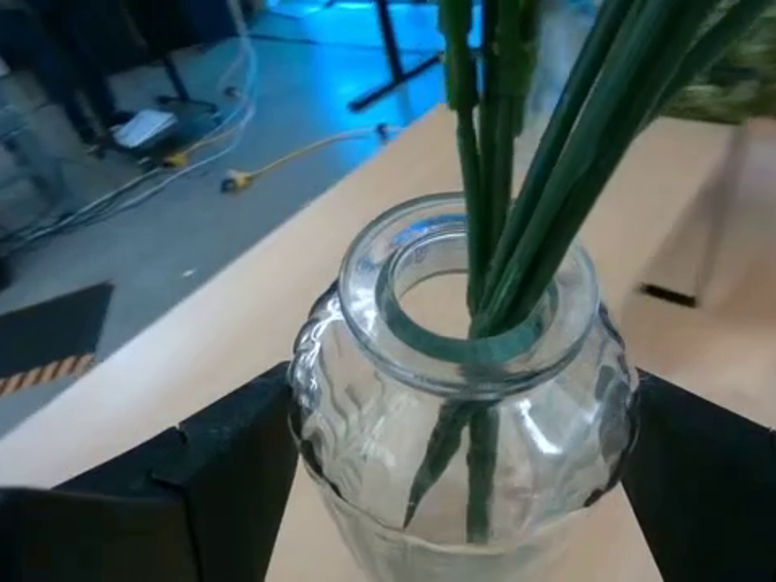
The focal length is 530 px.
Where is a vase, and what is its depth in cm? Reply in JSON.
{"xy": [390, 364], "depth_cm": 8.1}
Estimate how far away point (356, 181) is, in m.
0.341
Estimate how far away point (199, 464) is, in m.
0.066
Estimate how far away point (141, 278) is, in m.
2.315
